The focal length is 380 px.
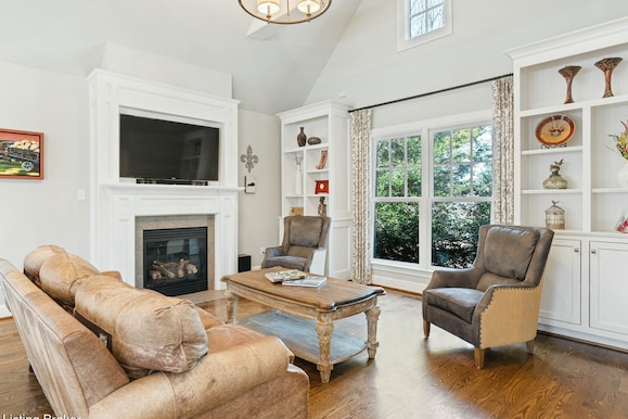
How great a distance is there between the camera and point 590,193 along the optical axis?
330 cm

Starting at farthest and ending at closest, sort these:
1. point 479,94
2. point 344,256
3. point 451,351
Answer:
1. point 344,256
2. point 479,94
3. point 451,351

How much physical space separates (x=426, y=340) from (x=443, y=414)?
114 cm

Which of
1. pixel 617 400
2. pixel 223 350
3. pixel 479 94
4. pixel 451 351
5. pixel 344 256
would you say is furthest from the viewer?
pixel 344 256

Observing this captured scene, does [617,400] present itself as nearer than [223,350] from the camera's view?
No

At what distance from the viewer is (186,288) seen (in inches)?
193

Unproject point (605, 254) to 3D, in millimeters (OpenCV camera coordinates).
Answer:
(2385, 369, 3156)

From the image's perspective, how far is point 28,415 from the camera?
212 cm

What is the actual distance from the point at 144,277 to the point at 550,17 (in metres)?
5.28

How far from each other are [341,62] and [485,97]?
90.2 inches

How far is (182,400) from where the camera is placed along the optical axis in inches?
49.5

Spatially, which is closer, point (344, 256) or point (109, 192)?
point (109, 192)

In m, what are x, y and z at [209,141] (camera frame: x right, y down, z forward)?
(-1.40, -0.91, 5.05)

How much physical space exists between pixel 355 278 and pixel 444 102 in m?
2.60

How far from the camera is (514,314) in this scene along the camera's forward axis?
9.33 feet

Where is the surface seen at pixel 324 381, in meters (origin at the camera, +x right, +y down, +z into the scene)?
(0.07, 1.13, 2.50)

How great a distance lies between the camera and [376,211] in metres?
5.48

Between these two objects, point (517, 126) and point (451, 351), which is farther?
point (517, 126)

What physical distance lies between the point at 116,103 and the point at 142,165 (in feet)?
2.41

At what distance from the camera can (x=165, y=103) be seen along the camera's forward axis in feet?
14.9

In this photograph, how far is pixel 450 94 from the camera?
15.0 ft

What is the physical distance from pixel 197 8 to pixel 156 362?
4.12 metres

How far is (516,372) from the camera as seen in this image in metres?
2.69
